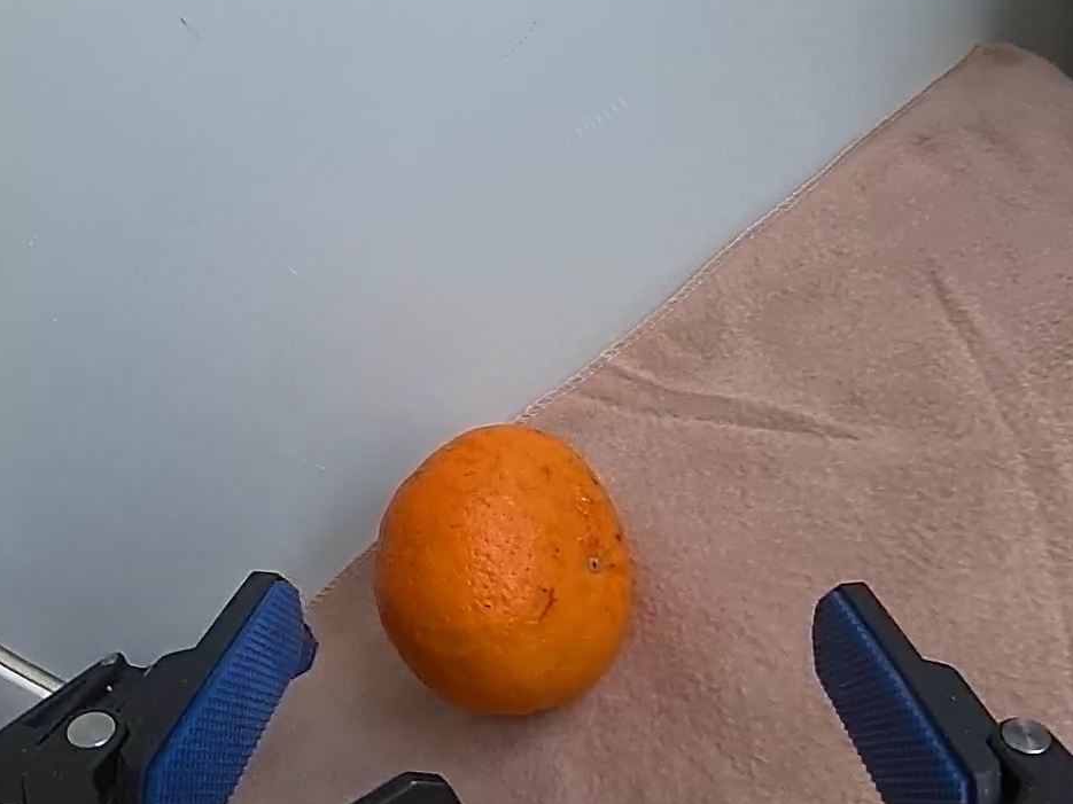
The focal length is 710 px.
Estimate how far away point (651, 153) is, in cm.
22.0
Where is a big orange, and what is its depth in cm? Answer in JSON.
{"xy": [503, 572], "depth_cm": 15.3}
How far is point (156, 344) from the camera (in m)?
0.180
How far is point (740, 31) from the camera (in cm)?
21.0
